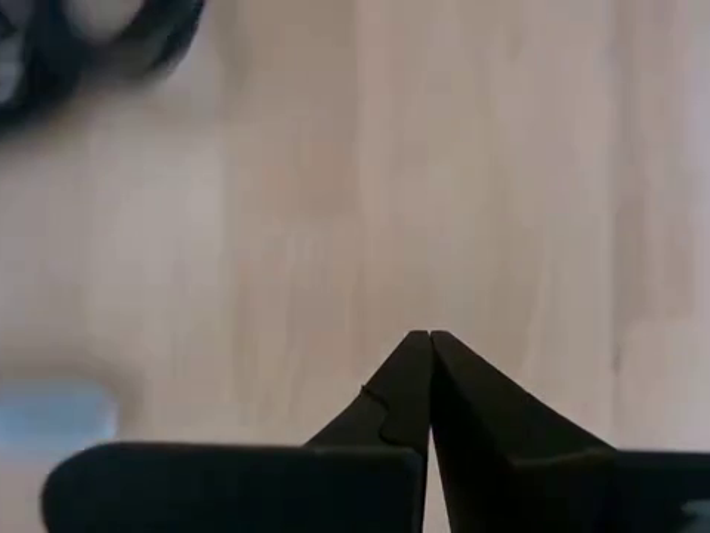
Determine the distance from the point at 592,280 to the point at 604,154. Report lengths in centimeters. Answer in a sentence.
The straight-line distance between the point at 592,280 and the point at 604,154 is 5.0 cm.
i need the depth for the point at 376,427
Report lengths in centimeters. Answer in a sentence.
From the lens, the point at 376,427 is about 6.2 cm away.
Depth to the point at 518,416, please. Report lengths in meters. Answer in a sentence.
The distance between the lens and the point at 518,416 is 0.065 m.
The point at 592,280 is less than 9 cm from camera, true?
No
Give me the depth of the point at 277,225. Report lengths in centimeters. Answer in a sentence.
Seen from the camera, the point at 277,225 lies at a depth of 17.6 cm.
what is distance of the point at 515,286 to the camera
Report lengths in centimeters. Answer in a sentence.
The distance between the lens and the point at 515,286 is 18.2 cm.
